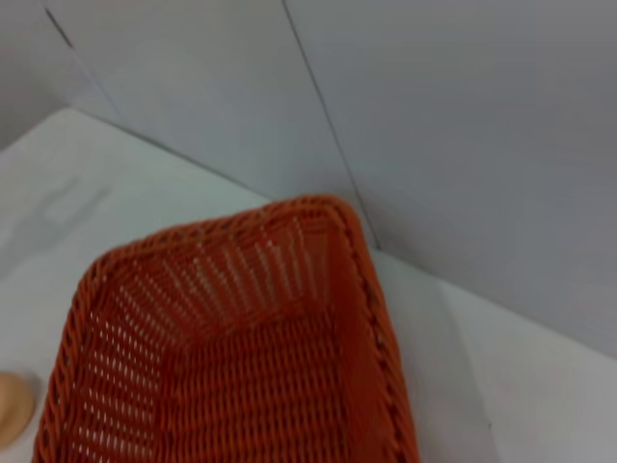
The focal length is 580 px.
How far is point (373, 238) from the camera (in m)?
0.463
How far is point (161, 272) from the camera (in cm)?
41.7
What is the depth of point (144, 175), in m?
0.647
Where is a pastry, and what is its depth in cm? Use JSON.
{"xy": [14, 408], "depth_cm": 45.2}
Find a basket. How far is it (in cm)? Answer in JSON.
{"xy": [242, 377], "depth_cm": 42.3}
